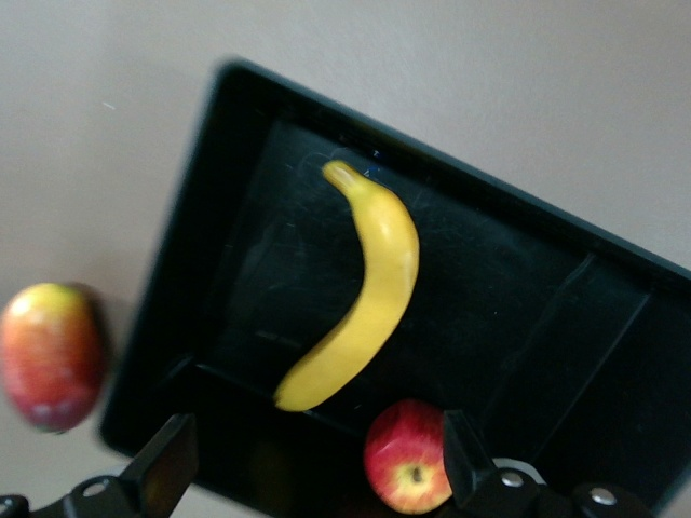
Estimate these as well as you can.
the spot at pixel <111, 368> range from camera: 356 mm
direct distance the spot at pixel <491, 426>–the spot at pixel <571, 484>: 68 mm
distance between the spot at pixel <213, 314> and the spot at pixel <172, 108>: 160 mm
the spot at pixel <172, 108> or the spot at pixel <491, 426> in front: the spot at pixel <172, 108>
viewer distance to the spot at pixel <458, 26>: 276 mm
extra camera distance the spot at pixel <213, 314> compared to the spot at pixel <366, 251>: 52 mm
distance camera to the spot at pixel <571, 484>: 317 mm
